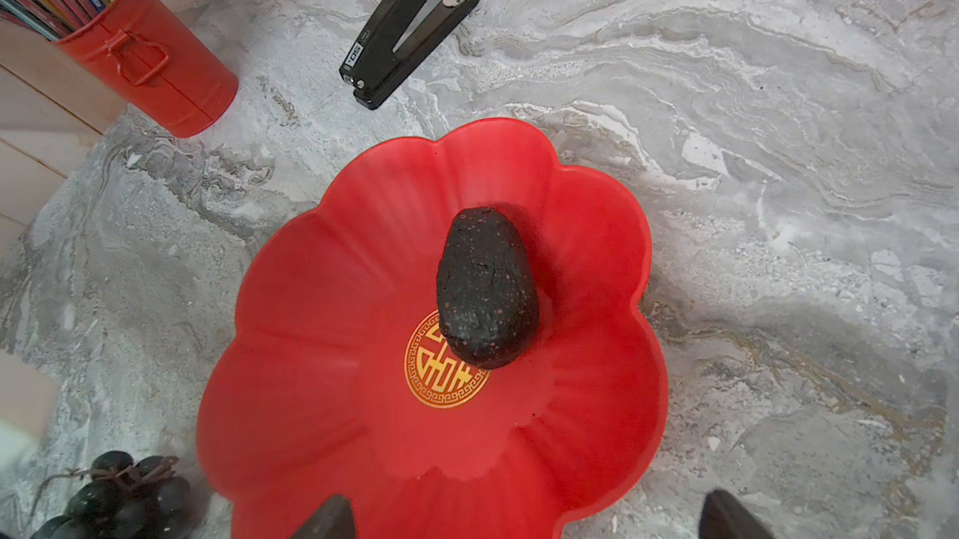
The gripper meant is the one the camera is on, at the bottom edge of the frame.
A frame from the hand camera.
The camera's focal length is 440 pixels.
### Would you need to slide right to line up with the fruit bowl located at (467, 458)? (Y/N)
N

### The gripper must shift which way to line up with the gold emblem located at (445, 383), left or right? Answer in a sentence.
Horizontally, the gold emblem located at (445, 383) is offset from the gripper to the left.

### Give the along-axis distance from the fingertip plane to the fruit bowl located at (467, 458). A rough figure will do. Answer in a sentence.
Only counting the approach direction, the fruit bowl located at (467, 458) is forward of the fingertip plane by 4 inches.

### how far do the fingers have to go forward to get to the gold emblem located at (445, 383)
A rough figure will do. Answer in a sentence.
Ignoring sideways offset, the gold emblem located at (445, 383) is ahead of the fingertips along the gripper's axis by 6 inches.

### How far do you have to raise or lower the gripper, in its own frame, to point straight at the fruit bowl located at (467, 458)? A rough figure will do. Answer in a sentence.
The up/down offset of the fruit bowl located at (467, 458) from the tool axis, in the tool frame, is 4 inches down.

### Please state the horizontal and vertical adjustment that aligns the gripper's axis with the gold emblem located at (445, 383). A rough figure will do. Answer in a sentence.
The alignment correction needed for the gold emblem located at (445, 383) in the gripper's own frame is 2 inches left and 3 inches down.

